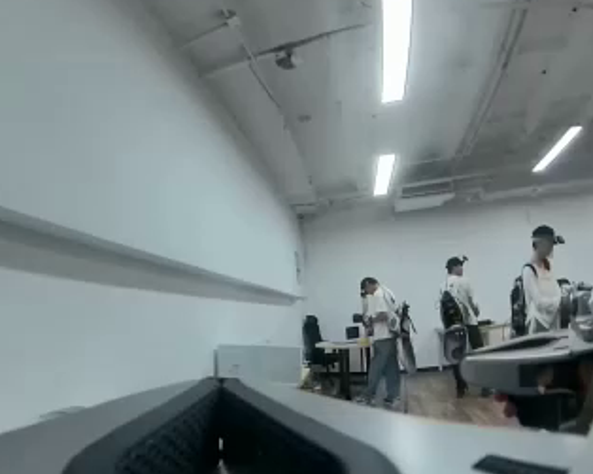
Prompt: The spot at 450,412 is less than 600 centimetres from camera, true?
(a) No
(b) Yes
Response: (b)

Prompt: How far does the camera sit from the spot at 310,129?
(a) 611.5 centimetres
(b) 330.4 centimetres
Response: (b)

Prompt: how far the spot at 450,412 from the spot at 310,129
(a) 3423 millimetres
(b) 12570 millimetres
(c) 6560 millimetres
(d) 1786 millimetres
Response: (a)

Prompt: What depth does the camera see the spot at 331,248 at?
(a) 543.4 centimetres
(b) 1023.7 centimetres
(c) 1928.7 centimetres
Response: (a)

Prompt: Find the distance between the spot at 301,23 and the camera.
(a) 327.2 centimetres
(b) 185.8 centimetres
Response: (b)

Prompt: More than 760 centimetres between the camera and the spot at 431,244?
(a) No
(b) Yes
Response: (a)

